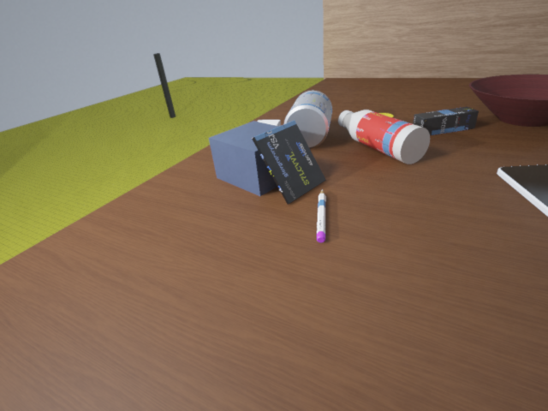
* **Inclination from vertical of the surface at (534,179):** 90 deg
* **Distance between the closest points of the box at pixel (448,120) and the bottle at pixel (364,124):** 6.0 cm
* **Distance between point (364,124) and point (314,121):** 7.8 cm
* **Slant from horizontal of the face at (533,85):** 46 deg
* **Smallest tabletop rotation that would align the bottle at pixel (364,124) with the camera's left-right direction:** 66 deg
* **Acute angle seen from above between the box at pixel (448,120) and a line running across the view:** 10 deg
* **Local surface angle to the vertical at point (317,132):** 0 deg
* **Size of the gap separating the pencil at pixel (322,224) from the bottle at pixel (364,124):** 12.7 cm
